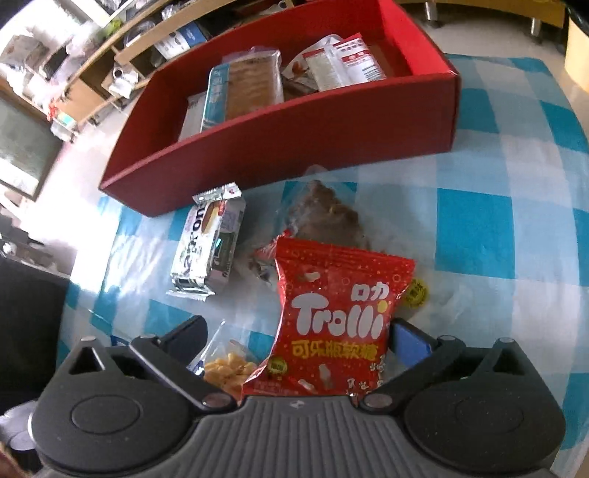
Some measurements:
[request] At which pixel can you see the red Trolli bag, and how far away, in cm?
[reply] [339, 316], 12.1 cm
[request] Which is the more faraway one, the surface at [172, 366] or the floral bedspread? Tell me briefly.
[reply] I can't see the floral bedspread here.
